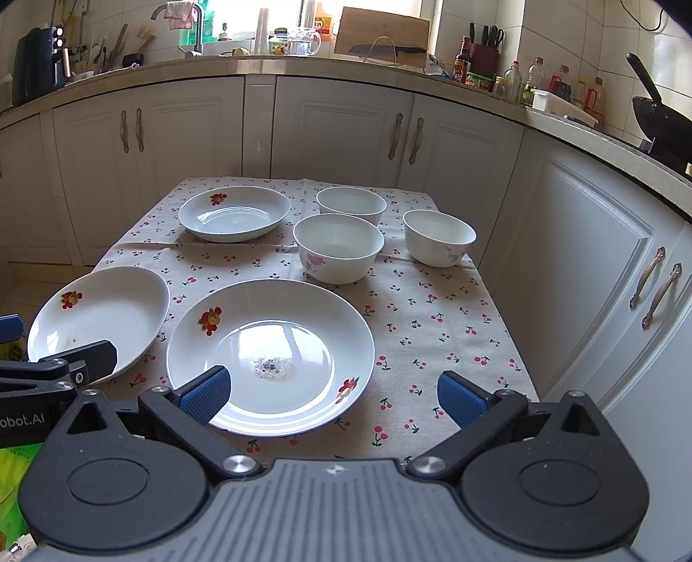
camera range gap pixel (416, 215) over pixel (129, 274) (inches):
5.6
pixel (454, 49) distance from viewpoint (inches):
38.1
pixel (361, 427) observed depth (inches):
9.7
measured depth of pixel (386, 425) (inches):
9.9
